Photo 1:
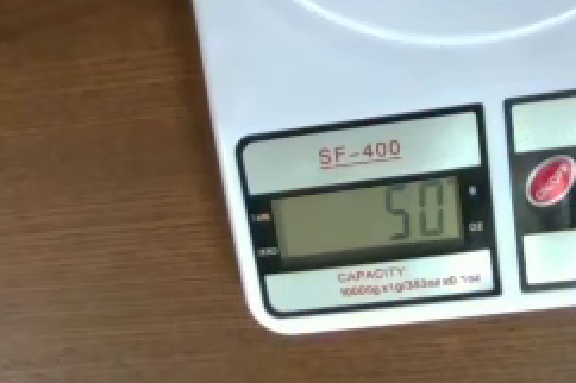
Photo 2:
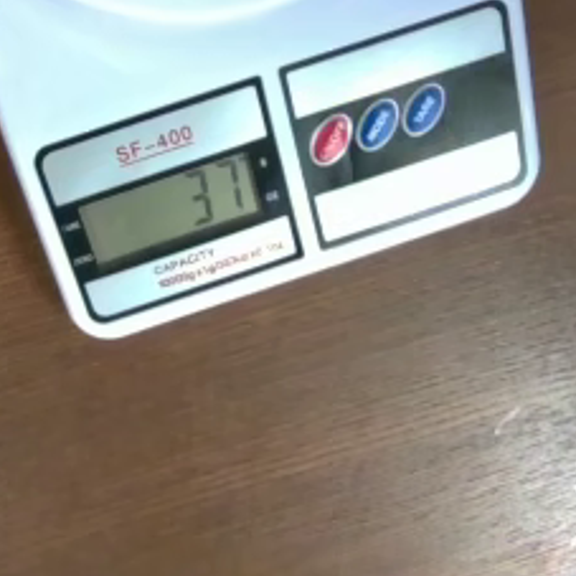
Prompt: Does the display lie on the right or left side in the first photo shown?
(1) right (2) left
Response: 1

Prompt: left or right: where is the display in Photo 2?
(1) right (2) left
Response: 2

